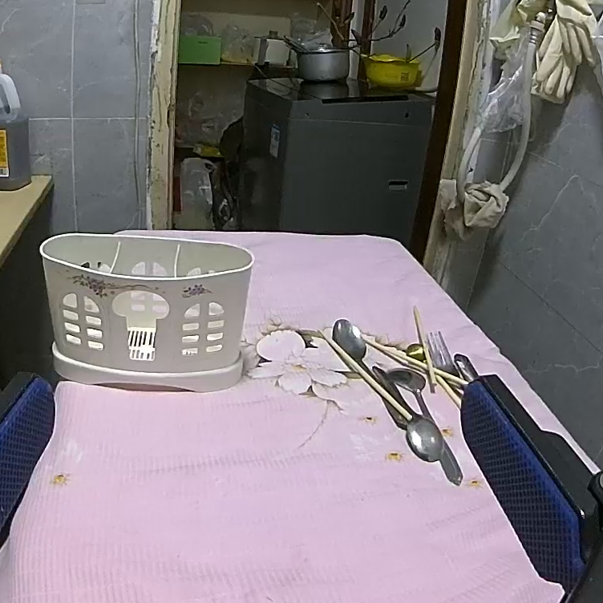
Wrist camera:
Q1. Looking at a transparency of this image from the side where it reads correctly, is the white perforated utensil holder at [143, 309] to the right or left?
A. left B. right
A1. A. left

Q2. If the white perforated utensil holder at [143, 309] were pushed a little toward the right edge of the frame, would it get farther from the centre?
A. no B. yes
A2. A. no

